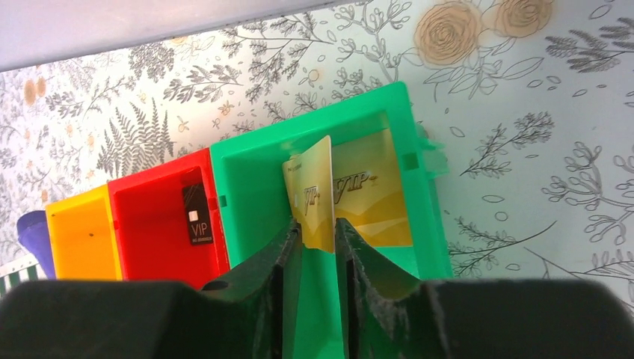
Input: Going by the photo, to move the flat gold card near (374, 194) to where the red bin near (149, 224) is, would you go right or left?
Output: left
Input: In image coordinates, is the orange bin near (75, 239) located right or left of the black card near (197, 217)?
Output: left
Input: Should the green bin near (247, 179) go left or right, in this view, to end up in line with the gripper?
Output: right
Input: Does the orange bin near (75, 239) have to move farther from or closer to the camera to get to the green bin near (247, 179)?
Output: closer
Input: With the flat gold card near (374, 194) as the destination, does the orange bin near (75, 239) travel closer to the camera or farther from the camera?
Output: closer
